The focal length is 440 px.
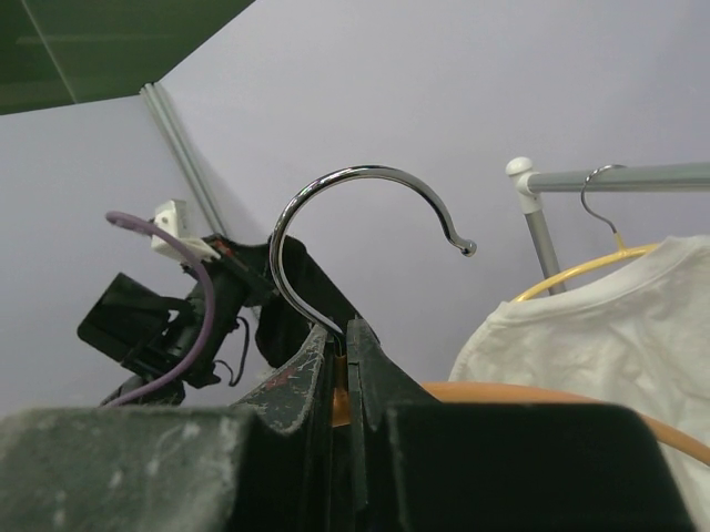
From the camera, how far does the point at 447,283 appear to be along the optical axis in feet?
2.597

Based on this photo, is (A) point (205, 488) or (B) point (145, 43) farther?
(B) point (145, 43)

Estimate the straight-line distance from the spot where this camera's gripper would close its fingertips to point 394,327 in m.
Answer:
0.772

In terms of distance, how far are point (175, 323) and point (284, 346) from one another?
0.132 meters

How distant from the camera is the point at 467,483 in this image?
3.1cm

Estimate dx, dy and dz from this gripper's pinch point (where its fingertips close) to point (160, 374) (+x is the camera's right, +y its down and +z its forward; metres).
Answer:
(-0.183, 0.080, 0.266)

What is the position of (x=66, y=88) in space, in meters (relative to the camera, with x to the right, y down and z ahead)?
(-0.952, -0.600, 1.417)

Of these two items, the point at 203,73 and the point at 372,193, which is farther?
the point at 203,73

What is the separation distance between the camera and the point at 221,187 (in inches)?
39.87

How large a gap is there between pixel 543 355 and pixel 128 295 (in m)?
0.411

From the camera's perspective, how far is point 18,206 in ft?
2.492

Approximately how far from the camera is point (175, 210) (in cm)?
43.3

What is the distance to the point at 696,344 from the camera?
38.2 centimetres

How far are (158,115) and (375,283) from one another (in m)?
0.617

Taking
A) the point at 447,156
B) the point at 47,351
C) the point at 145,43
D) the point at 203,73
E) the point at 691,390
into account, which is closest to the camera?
the point at 691,390

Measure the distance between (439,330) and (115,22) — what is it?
1.516 m

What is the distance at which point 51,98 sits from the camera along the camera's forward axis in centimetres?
151.8

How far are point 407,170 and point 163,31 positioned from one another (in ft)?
4.447

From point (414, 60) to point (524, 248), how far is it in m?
0.336

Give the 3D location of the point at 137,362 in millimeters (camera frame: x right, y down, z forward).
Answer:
(-207, 89, 411)

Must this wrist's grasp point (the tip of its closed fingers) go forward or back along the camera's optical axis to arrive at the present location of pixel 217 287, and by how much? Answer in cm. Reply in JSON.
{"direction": "forward", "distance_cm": 30.9}

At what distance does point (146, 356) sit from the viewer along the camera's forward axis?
1.361 ft

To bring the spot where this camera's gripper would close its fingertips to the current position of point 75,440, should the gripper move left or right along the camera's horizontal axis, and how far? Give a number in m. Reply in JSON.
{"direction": "left", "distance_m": 0.017}

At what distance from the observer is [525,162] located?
0.484m

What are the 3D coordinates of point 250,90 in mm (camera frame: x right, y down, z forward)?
(-203, -350, 842)

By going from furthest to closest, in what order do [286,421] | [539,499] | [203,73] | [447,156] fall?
[203,73] > [447,156] > [286,421] > [539,499]

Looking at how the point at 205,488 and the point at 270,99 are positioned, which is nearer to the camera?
the point at 205,488
